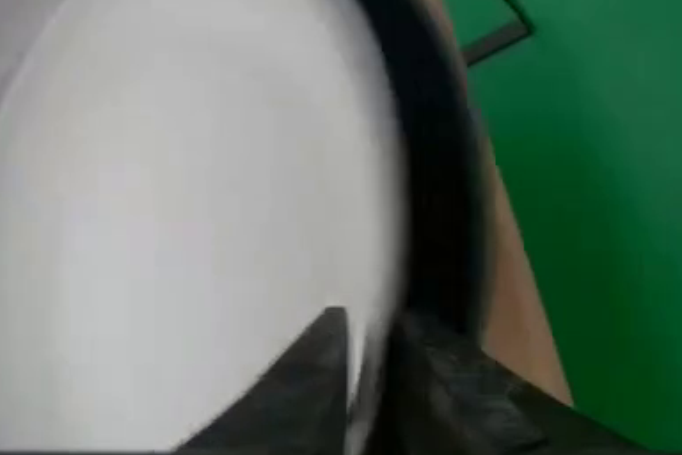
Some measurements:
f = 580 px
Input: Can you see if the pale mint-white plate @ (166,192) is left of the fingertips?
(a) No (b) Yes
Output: (b)
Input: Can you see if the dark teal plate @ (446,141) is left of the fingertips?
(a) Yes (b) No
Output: (b)
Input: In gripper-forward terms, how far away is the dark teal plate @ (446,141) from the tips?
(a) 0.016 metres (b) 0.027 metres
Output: (a)
